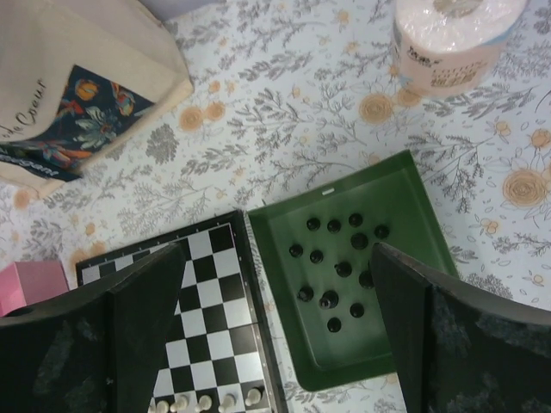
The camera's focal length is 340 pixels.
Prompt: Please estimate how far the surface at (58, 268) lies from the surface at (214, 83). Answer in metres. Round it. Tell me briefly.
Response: Between the surface at (58, 268) and the surface at (214, 83), the distance is 0.38 m.

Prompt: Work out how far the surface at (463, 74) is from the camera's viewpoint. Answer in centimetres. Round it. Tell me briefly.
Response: Relative to the camera, the surface at (463, 74) sits at a depth of 33 cm.

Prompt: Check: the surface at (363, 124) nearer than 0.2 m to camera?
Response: no

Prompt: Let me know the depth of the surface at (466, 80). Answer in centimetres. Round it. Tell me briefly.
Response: The range from the camera to the surface at (466, 80) is 34 cm.

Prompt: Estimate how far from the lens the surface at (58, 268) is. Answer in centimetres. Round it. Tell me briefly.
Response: The surface at (58, 268) sits 53 cm from the camera.

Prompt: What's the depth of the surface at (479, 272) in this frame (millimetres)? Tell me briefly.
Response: The surface at (479, 272) sits 351 mm from the camera.

